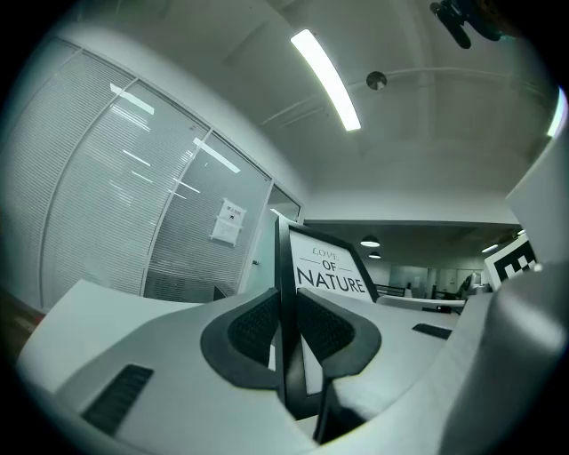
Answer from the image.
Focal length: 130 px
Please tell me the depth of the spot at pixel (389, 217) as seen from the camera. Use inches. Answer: 68.3
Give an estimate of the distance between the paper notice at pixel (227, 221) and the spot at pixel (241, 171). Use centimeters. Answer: 61.7
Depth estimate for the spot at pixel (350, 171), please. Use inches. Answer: 91.8
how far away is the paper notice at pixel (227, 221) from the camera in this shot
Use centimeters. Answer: 141.4
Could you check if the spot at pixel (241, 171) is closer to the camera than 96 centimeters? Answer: no
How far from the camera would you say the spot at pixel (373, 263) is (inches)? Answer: 232.6
